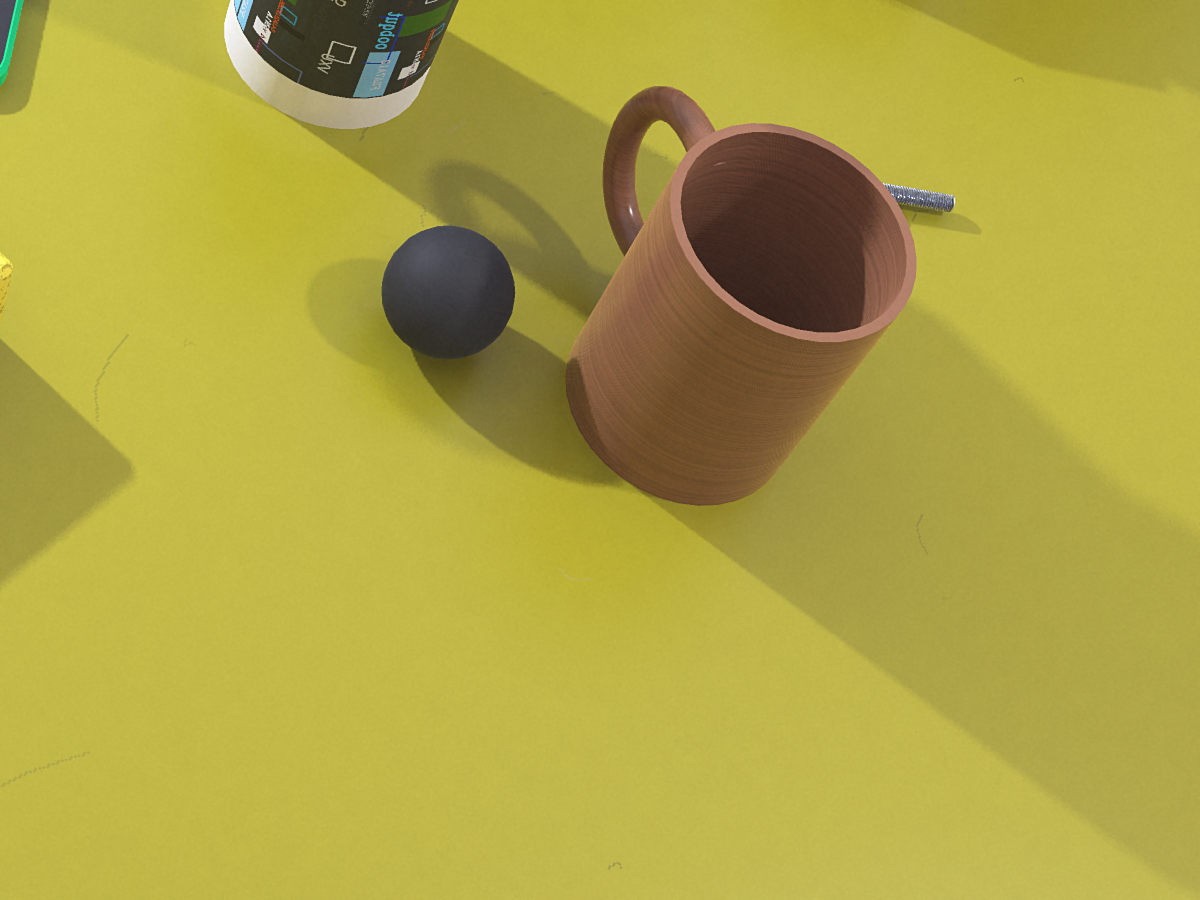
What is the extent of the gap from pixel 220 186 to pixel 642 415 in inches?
5.66

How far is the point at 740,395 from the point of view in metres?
0.64

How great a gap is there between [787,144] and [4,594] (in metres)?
0.24

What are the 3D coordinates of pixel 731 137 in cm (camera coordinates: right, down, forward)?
(3.6, -8.6, 64.8)

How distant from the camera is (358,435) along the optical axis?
0.66 metres

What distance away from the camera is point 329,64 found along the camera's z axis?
693mm

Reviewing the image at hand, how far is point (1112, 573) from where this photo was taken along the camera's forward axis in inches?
28.74

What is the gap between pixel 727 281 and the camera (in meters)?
0.71

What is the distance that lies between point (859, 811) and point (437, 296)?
0.608ft

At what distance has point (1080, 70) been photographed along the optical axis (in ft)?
2.78

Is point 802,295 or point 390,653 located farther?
point 802,295

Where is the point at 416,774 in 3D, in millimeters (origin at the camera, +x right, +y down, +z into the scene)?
(-48, 85, 616)

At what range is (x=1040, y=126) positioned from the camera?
82.4 centimetres

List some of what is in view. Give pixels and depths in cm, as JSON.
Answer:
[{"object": "mug", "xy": [700, 353], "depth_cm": 63.4}]

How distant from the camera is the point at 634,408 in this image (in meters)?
0.66

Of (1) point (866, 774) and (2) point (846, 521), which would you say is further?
(2) point (846, 521)

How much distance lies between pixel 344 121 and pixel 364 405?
0.325ft
